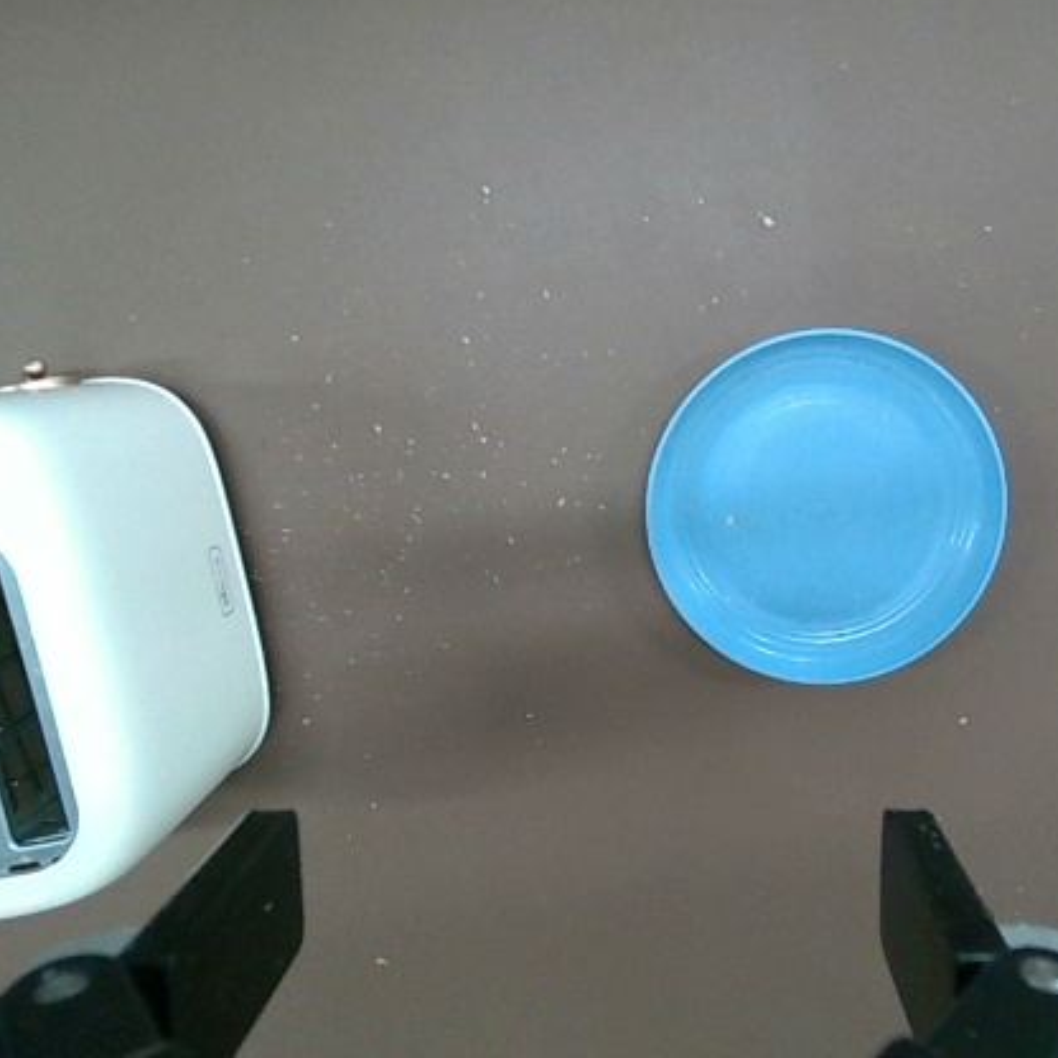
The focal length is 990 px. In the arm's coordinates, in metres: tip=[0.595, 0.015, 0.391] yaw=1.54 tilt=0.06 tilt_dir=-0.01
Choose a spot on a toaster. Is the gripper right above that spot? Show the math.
Toaster: at (26, 639)
Going straight down, the gripper lands at: (638, 462)
Offset right in the image ≈ -0.247 m
Offset up in the image ≈ -0.043 m
Image right, in the arm's axes = (cos(yaw), sin(yaw)) = (cos(1.54), sin(1.54)) = (0.031, 1.000)
Image up, in the arm's axes = (-sin(yaw), cos(yaw)) = (-1.000, 0.031)
Move = offset right * image right + offset up * image up = -0.247 * (0.031, 1.000) + (-0.043) * (-1.000, 0.031) = (0.035, -0.248) m
Target = tip + move = (0.595, 0.015) + (0.035, -0.248) = (0.630, -0.233) m
Length of the move = sqrt(0.035^2 + (-0.248)^2) = 0.250 m
Lined up (within 0.02 m)? 0.250 >= 0.02, so no
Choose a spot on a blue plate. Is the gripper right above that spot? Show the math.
Blue plate: at (825, 504)
Going straight down, the gripper lands at: (638, 462)
Offset right in the image ≈ 0.104 m
Offset up in the image ≈ -0.025 m
Image right, in the arm's axes = (cos(yaw), sin(yaw)) = (cos(1.54), sin(1.54)) = (0.031, 1.000)
Image up, in the arm's axes = (-sin(yaw), cos(yaw)) = (-1.000, 0.031)
Move = offset right * image right + offset up * image up = 0.104 * (0.031, 1.000) + (-0.025) * (-1.000, 0.031) = (0.028, 0.103) m
Target = tip + move = (0.595, 0.015) + (0.028, 0.103) = (0.623, 0.118) m
Length of the move = sqrt(0.028^2 + 0.103^2) = 0.107 m
Lined up (within 0.02 m)? 0.107 >= 0.02, so no
